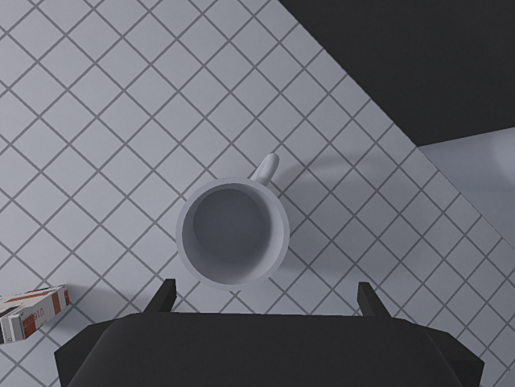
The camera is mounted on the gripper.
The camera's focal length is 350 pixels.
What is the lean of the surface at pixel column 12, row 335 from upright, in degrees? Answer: 90 degrees
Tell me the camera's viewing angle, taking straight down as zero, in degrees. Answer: 8 degrees
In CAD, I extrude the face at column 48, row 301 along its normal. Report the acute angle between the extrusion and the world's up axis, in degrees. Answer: 90 degrees
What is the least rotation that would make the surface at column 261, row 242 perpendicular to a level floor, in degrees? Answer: 5 degrees
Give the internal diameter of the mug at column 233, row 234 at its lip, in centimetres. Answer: 7.6 centimetres
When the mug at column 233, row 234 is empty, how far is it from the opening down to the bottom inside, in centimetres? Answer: 8.1 centimetres
